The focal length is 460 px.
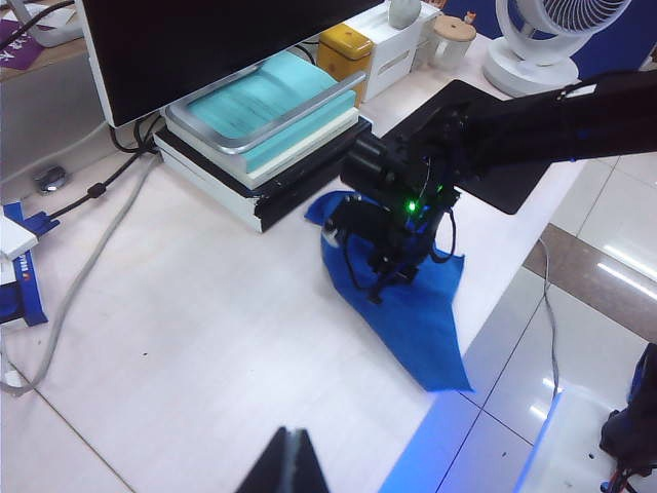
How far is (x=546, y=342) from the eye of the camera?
1559mm

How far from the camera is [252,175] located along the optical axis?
64.4cm

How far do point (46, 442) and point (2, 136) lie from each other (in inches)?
14.72

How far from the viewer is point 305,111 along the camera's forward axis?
0.68 metres

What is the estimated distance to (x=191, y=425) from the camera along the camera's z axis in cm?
49.2

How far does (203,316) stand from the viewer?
0.57 m

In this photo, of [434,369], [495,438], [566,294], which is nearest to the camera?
[434,369]

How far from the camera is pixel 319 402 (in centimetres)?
52.8

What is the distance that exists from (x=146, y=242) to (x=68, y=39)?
30.0 cm

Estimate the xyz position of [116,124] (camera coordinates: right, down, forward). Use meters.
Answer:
(-0.236, -0.132, 0.502)

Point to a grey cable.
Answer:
[72,298]

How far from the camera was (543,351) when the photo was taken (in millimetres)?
1534

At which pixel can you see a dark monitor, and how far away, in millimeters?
[195,40], 519 millimeters

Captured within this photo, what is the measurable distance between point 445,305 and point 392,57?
1.745 ft

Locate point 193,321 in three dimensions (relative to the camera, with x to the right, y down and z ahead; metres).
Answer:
(-0.175, 0.090, 0.569)

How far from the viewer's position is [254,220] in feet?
2.18

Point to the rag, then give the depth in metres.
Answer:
(406, 308), 0.609 metres

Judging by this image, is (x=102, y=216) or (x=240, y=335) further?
(x=102, y=216)

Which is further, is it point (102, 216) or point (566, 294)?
point (566, 294)

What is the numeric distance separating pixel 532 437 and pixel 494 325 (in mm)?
364
